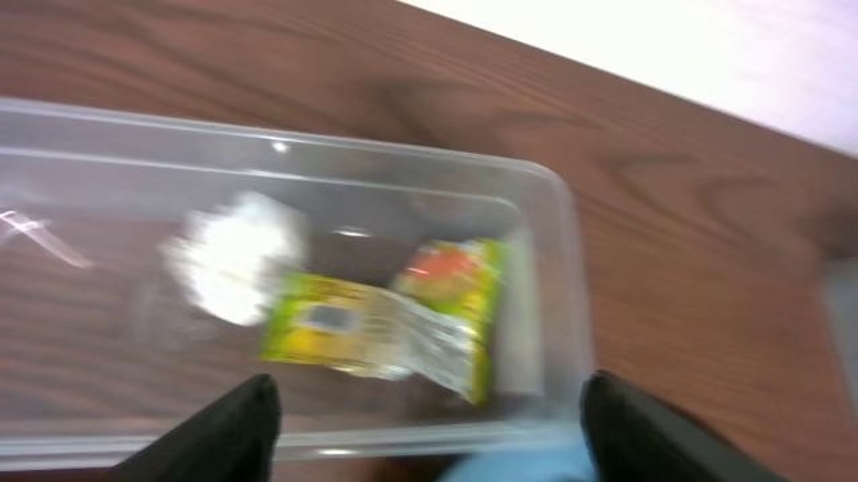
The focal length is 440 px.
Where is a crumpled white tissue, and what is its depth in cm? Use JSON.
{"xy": [236, 255], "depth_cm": 25.0}
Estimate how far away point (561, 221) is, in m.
0.214
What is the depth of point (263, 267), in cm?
25.2
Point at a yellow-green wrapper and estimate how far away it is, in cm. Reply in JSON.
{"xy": [389, 315], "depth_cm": 25.4}
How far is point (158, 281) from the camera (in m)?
0.248
